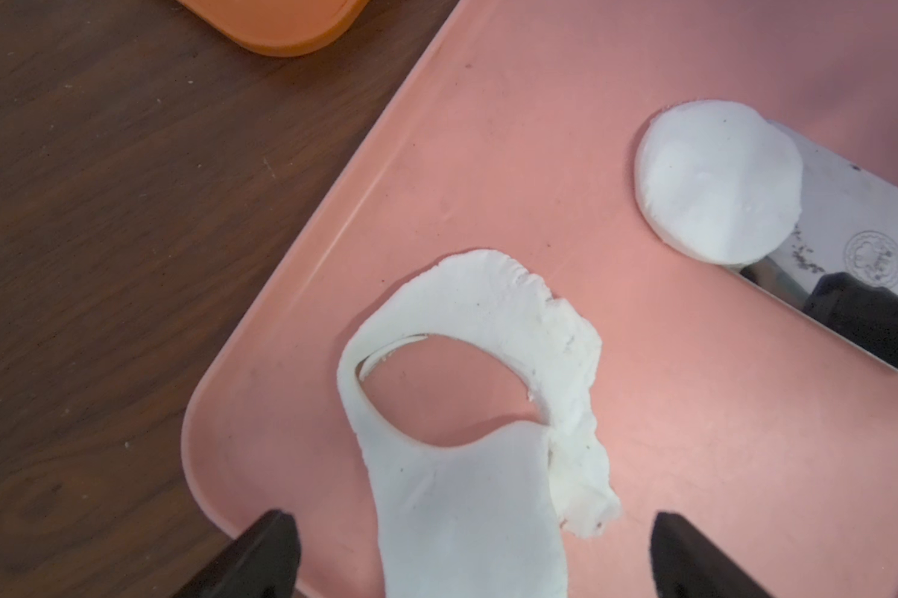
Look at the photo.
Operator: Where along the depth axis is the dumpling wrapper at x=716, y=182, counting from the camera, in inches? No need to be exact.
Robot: 6 inches
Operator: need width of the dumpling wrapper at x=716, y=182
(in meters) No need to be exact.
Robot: 0.06 meters
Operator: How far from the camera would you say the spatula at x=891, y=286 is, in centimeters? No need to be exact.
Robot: 16 centimeters
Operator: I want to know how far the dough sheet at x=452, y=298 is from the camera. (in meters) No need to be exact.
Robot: 0.16 meters
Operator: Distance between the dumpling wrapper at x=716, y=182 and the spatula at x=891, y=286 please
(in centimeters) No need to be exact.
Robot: 8 centimeters
